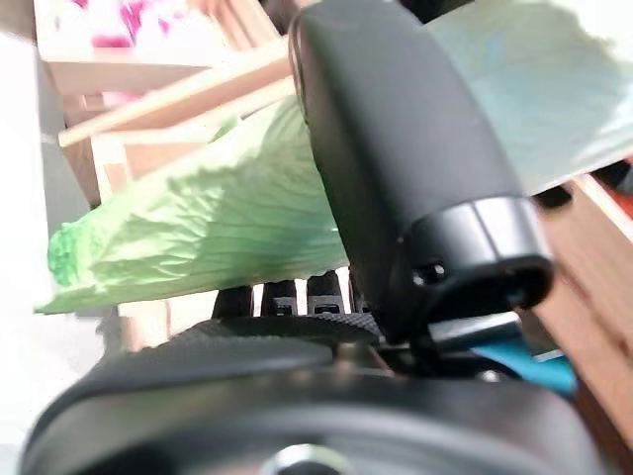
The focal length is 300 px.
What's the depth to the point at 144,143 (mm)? 392
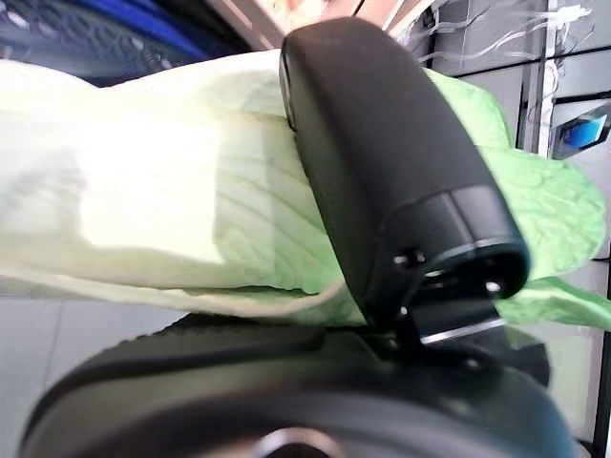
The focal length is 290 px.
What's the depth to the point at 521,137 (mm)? 1124
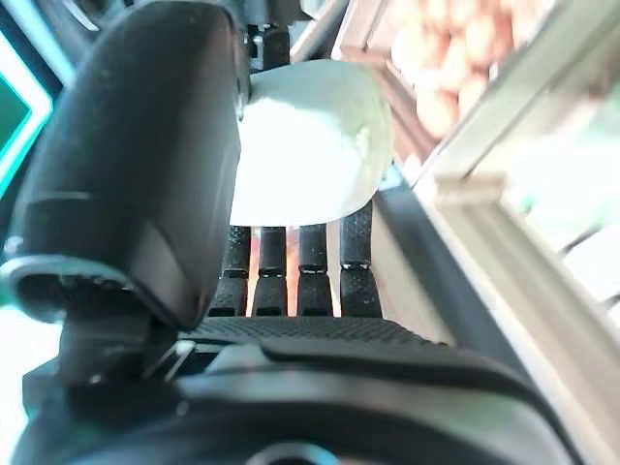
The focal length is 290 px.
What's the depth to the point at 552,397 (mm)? 266
